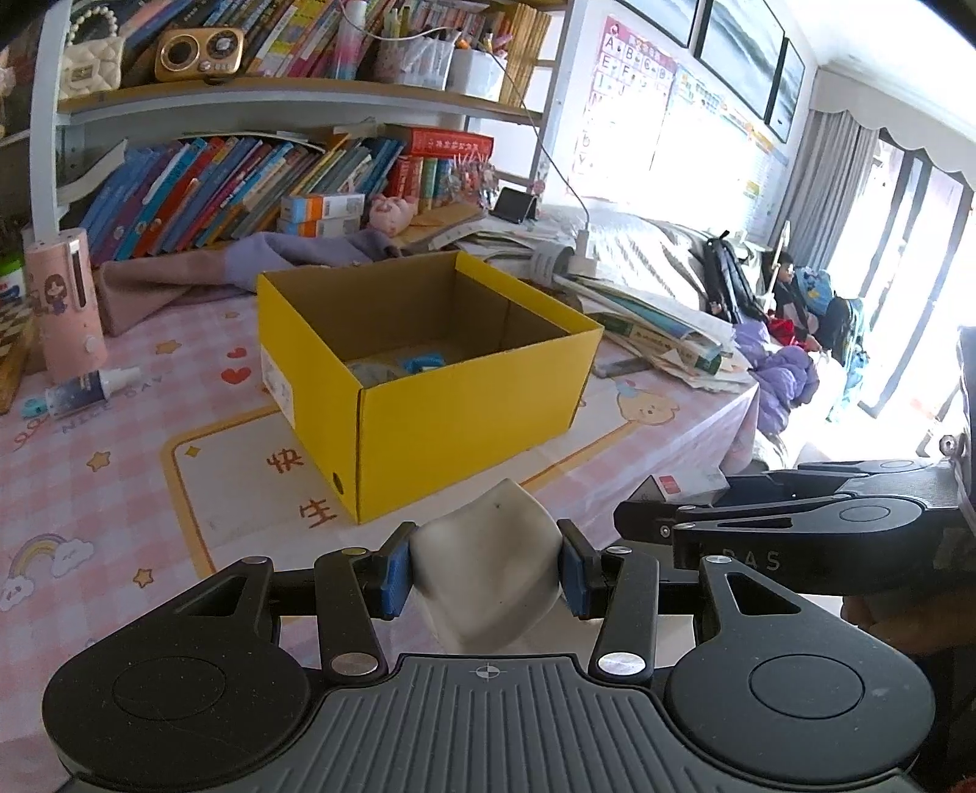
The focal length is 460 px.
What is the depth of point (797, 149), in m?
2.470
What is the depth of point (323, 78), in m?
0.540
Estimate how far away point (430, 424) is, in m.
0.307
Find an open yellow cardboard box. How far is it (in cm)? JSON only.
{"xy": [464, 403], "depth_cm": 31.9}
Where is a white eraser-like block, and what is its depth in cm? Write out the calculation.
Pixel: (488, 568)
Endpoints: (427, 604), (560, 533)
Size in pixels = √((560 − 427)² + (604 − 533)²) = 151 px
Physical size ≈ 4.3 cm
Distance = focal length × physical size / size in pixels = 460 × 4.3 / 151 = 13.1 cm
